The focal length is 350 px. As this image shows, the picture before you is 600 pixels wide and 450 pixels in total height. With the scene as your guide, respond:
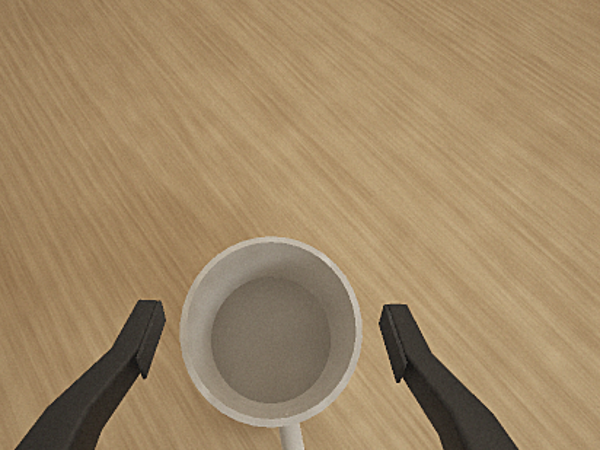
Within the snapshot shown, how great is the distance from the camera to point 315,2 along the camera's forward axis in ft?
1.214

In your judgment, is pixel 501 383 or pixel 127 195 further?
pixel 127 195

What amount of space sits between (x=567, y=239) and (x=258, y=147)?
253 mm

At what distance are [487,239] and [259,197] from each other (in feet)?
0.585

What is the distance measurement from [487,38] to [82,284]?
1.438 feet

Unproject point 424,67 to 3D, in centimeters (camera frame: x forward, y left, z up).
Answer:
(34.3, -12.0, 15.5)

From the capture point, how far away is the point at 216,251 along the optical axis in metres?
0.255

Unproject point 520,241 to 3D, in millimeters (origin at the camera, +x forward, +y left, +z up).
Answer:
(279, -167, -11)

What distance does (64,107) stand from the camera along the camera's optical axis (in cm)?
29.3

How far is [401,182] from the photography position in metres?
0.291

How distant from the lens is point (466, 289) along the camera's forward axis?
10.27 inches

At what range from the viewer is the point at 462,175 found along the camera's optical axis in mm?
298

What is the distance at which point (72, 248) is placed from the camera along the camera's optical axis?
0.246 meters

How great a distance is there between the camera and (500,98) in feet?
1.098

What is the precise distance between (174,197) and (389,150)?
0.608ft
